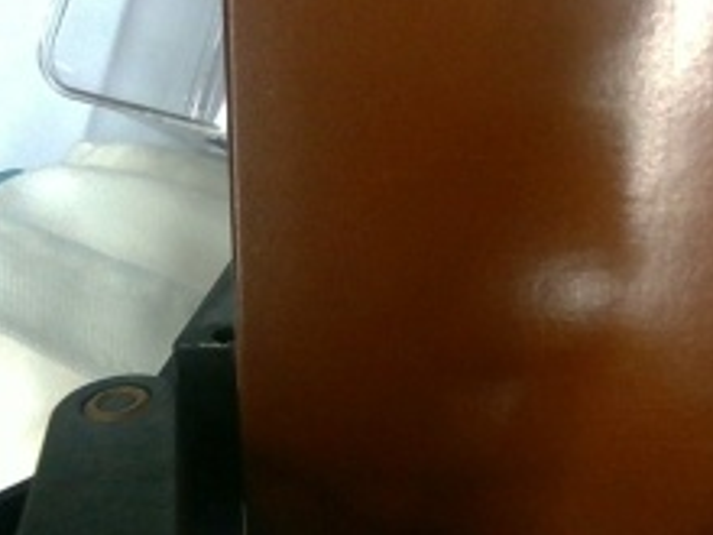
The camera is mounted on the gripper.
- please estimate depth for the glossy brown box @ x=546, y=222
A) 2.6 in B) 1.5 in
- A
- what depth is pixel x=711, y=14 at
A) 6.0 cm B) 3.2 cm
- A
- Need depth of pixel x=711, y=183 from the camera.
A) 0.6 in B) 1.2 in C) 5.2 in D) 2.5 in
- D
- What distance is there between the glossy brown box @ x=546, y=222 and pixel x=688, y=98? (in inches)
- 0.7 in
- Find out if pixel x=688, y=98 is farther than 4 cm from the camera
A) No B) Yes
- B
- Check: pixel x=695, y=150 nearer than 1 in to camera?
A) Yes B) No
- B
